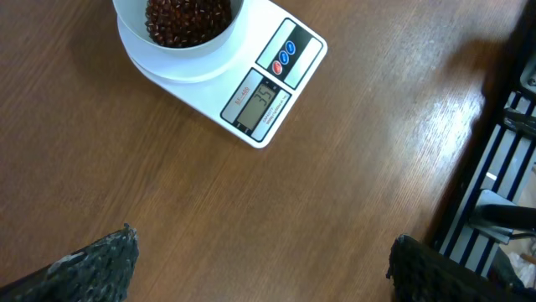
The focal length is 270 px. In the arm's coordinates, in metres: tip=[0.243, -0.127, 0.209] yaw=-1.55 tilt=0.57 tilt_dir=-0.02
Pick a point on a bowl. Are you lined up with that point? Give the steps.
Bowl: at (188, 51)
Spot straight below the gripper: (262, 203)
Error right in the image ≈ -0.069 m
Error up in the image ≈ 0.140 m
Image right, in the arm's axes = (cos(yaw), sin(yaw)) = (cos(-1.55), sin(-1.55)) = (0.021, -1.000)
Image up, in the arm's axes = (-sin(yaw), cos(yaw)) = (1.000, 0.021)
Move = error right * image right + error up * image up = -0.069 * (0.021, -1.000) + 0.140 * (1.000, 0.021) = (0.139, 0.072) m
New position = tip + move = (0.243, -0.127) + (0.139, 0.072) = (0.382, -0.055) m
Length of the move = sqrt(0.139^2 + 0.072^2) = 0.157 m
Lined up (within 0.02 m)? 0.157 >= 0.02, so no
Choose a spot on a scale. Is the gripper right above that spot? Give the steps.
Scale: at (240, 84)
Spot straight below the gripper: (262, 203)
Error right in the image ≈ -0.026 m
Error up in the image ≈ 0.132 m
Image right, in the arm's axes = (cos(yaw), sin(yaw)) = (cos(-1.55), sin(-1.55)) = (0.021, -1.000)
Image up, in the arm's axes = (-sin(yaw), cos(yaw)) = (1.000, 0.021)
Move = error right * image right + error up * image up = -0.026 * (0.021, -1.000) + 0.132 * (1.000, 0.021) = (0.131, 0.029) m
New position = tip + move = (0.243, -0.127) + (0.131, 0.029) = (0.374, -0.098) m
Length of the move = sqrt(0.131^2 + 0.029^2) = 0.134 m
Lined up (within 0.02 m)? 0.134 >= 0.02, so no
